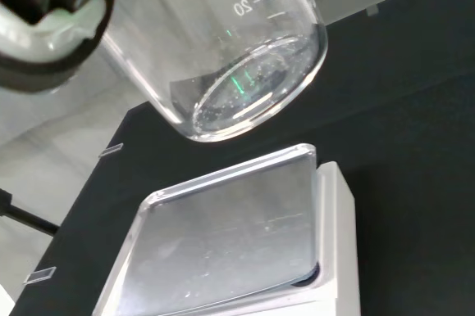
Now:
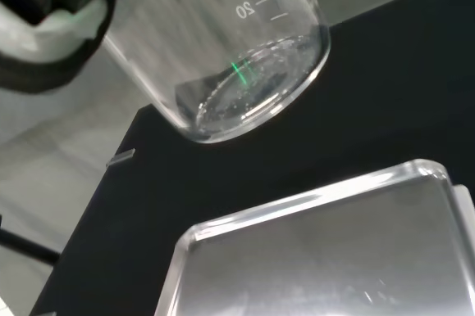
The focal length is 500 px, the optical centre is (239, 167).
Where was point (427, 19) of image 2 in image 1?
[358, 38]
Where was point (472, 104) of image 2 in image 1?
[374, 105]
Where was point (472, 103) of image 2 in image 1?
[373, 105]
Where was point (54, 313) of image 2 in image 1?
[54, 267]
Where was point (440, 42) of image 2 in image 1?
[363, 57]
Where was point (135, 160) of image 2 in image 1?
[124, 153]
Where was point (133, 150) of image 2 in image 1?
[121, 144]
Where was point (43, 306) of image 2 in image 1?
[45, 263]
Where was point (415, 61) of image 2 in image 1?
[343, 72]
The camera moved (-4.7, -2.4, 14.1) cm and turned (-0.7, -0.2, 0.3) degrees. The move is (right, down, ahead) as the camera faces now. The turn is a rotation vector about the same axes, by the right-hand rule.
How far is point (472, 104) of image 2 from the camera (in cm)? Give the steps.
Same point in image 1: (374, 105)
Lens distortion: small
Corrected for the turn = (374, 105) rotated by (0.7, 0.2, -0.3) degrees = (376, 98)
Shift in x = 376 - 472 = -96 px
Pixels from centre = 376 - 239 = 137 px
Depth = (focal length × move right - pixels from centre × move ahead) / shift = (500 × (-4.7) - 137 × 14.1) / (-96) = (-2350 - 1931.7) / (-96) = -4281.7 / (-96) = 44.6 cm
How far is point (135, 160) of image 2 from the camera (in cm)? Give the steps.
Same point in image 1: (124, 153)
Lens distortion: small
Corrected for the turn = (124, 153) rotated by (0.7, 0.2, -0.3) degrees = (126, 147)
Shift in y = 147 - 160 = -13 px
Pixels from centre = 147 - 167 = -20 px
Depth = (focal length × move down - pixels from centre × move ahead) / shift = (500 × (-2.4) - (-20) × 14.1) / (-13) = (-1200 - (-282)) / (-13) = -918 / (-13) = 70.6 cm
